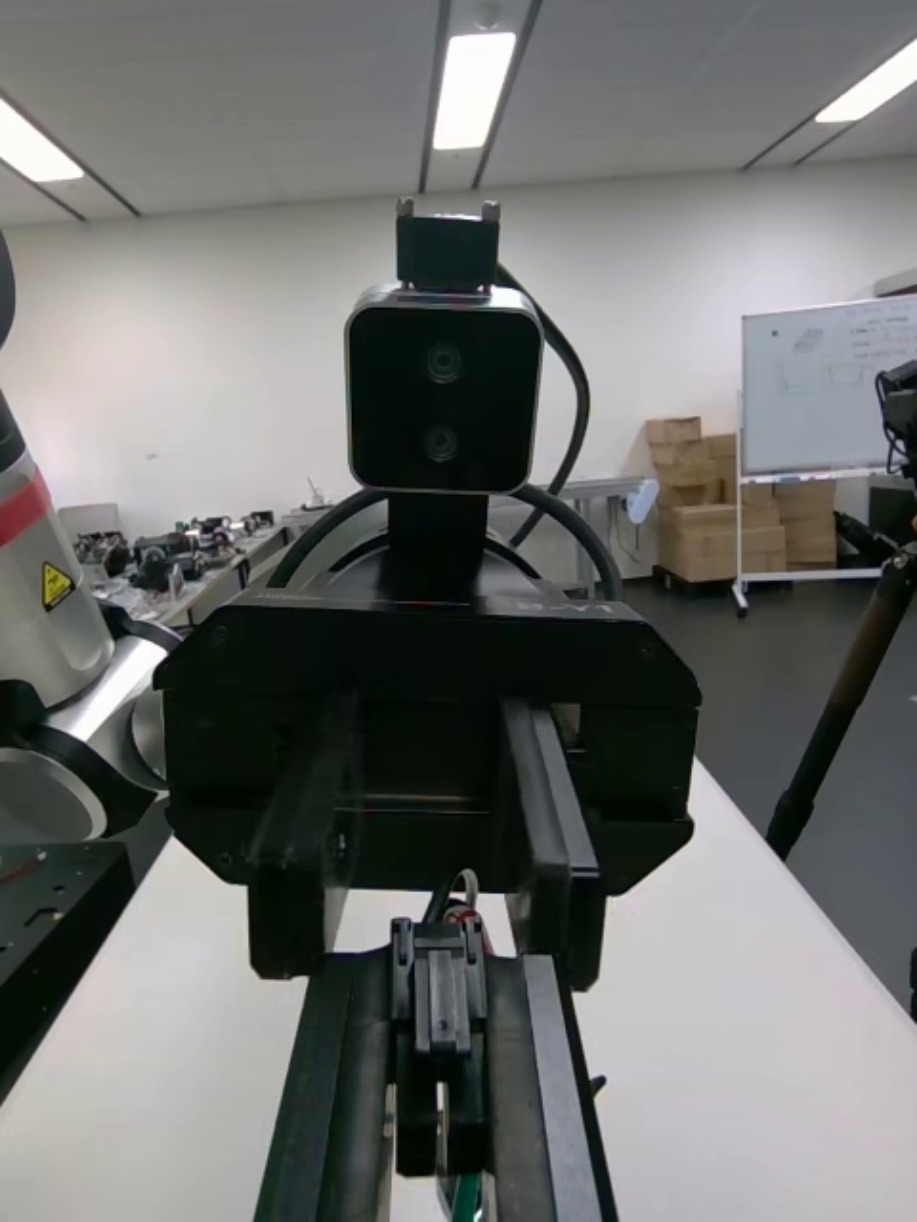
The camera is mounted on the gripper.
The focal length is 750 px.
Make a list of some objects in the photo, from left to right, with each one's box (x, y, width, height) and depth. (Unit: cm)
brown cardboard box: [644, 416, 57, 29], 473.3 cm
brown cardboard box: [650, 439, 61, 29], 473.0 cm
brown cardboard box: [657, 479, 63, 29], 476.4 cm
brown cardboard box: [657, 460, 59, 27], 475.5 cm
brown cardboard box: [661, 504, 75, 29], 452.0 cm
brown cardboard box: [705, 433, 31, 35], 467.3 cm
brown cardboard box: [713, 456, 24, 48], 467.6 cm
brown cardboard box: [722, 498, 59, 33], 446.8 cm
brown cardboard box: [741, 483, 33, 23], 444.4 cm
white whiteboard: [743, 296, 174, 178], 401.6 cm
black tripod: [766, 542, 151, 478], 116.8 cm
brown cardboard box: [774, 481, 63, 40], 444.4 cm
brown cardboard box: [785, 516, 52, 49], 448.8 cm

